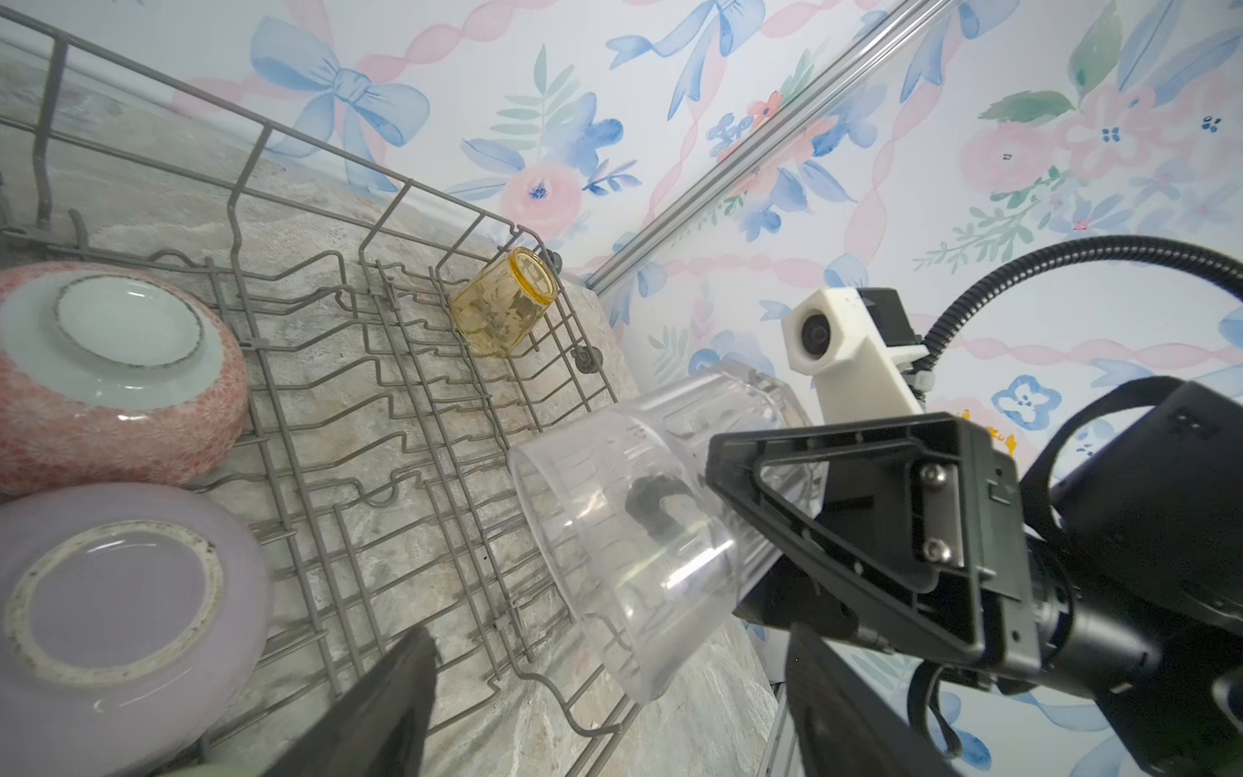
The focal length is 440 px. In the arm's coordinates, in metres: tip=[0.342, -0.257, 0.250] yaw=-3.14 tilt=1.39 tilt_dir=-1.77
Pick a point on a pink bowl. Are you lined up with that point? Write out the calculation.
Pink bowl: pixel (123, 368)
Going straight down, the gripper lands: below the picture
Error right in the picture: about -0.129 m
Error up in the picture: about 0.114 m
Picture right, in the arm's axes = (cos(yaw), sin(yaw)) = (cos(-3.14), sin(-3.14)) = (-1.000, -0.002)
Picture up, in the arm's axes = (-sin(yaw), cos(yaw)) = (0.002, -1.000)
Move = error right * picture right + error up * picture up = -0.129 * (-1.000, -0.002) + 0.114 * (0.002, -1.000) = (0.129, -0.114) m
New position = tip + move = (0.342, -0.257) + (0.129, -0.114) = (0.471, -0.371) m
Length of the move = sqrt(0.129^2 + (-0.114)^2) = 0.172 m
Lined up (within 0.02 m)? 0.172 >= 0.02, so no
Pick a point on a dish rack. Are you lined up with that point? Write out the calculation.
Dish rack: pixel (364, 476)
Going straight down, the gripper lands: below the picture
Error right in the picture: about -0.008 m
Error up in the picture: about 0.166 m
Picture right, in the arm's axes = (cos(yaw), sin(yaw)) = (cos(-3.14), sin(-3.14)) = (-1.000, -0.002)
Picture up, in the arm's axes = (-sin(yaw), cos(yaw)) = (0.002, -1.000)
Move = error right * picture right + error up * picture up = -0.008 * (-1.000, -0.002) + 0.166 * (0.002, -1.000) = (0.008, -0.166) m
New position = tip + move = (0.342, -0.257) + (0.008, -0.166) = (0.350, -0.423) m
Length of the move = sqrt(0.008^2 + (-0.166)^2) = 0.166 m
Lined up (within 0.02 m)? 0.166 >= 0.02, so no
